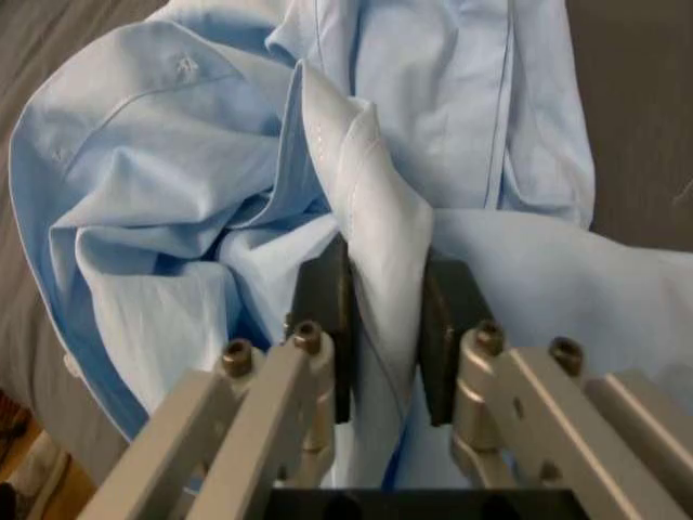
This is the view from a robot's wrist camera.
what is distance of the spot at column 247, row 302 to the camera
about 15.9cm
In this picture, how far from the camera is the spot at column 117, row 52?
about 16.1cm
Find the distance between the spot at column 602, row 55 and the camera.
about 21.9cm
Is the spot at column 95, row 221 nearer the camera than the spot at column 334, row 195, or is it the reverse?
the spot at column 334, row 195
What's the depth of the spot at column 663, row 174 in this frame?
about 18.5cm
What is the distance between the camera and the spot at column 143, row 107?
about 16.3cm
